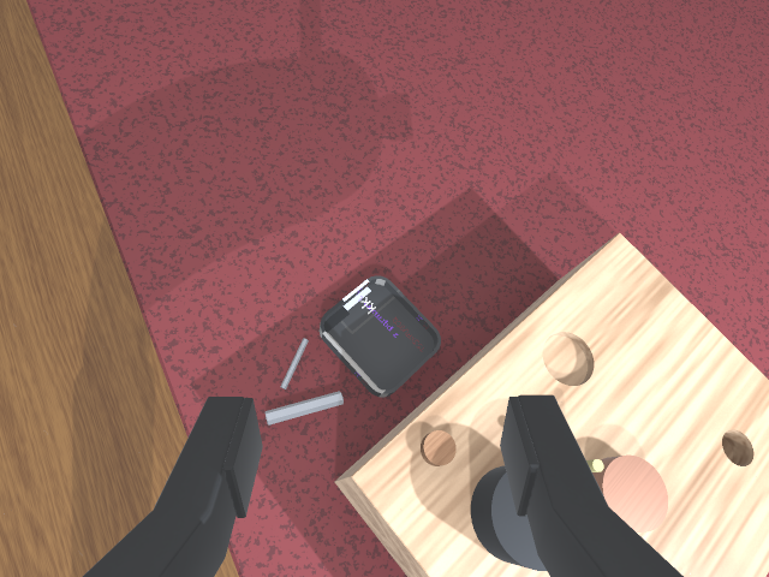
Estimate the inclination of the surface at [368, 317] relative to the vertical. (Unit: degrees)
90
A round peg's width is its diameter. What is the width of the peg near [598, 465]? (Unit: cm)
0.5
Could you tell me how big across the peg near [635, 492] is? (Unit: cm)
3.4
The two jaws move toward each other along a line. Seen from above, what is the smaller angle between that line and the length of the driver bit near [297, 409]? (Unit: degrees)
17
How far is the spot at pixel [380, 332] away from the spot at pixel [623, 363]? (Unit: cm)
14.6
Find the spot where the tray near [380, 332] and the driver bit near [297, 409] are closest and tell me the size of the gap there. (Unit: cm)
1.4
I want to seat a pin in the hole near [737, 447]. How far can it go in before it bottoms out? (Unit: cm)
1.4
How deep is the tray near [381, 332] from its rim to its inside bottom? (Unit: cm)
0.9
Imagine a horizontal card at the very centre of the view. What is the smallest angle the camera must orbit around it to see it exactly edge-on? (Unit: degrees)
65
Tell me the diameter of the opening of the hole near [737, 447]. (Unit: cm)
1.9
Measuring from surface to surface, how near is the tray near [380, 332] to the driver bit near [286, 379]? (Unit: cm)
0.8
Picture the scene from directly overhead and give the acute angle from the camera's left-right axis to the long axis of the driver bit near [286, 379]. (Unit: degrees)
69
